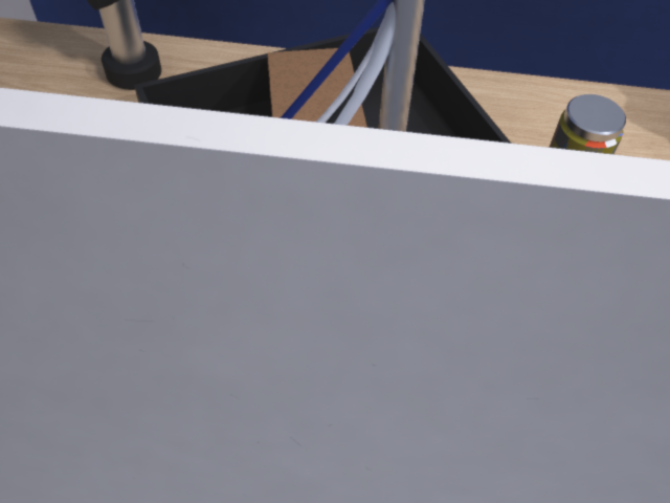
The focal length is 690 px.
Prompt: For the spot at pixel (412, 103) and the spot at pixel (114, 332), which is farther from the camera?
Response: spot at pixel (412, 103)

Prompt: Which is closer to where the photo was taken from, the spot at pixel (327, 482) or the spot at pixel (173, 81)?
Response: spot at pixel (327, 482)

Prompt: is the spot at pixel (288, 443) nearer to camera compared to the spot at pixel (110, 65)
Yes or no?
Response: yes

Prompt: At what distance from the camera does the spot at pixel (408, 16) appear? In mm, please. Just the number.
Response: 437

